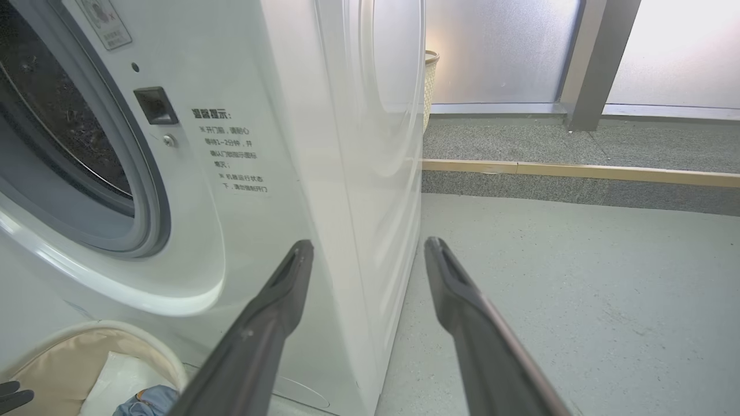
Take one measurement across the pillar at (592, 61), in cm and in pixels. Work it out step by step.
Real size ≈ 14.2 cm
Endpoints: (571, 54), (617, 70)
Apparent size = √((617 − 571)² + (70 − 54)²) = 49 px
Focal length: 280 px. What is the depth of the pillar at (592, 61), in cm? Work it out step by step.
Distance = focal length × real size / apparent size = 280 × 14.2 / 49 = 81.1 cm
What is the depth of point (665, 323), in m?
0.519
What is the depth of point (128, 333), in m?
0.371
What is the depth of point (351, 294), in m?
0.259
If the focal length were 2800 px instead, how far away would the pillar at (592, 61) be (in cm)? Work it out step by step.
Distance = focal length × real size / apparent size = 2800 × 14.2 / 49 = 811.4 cm
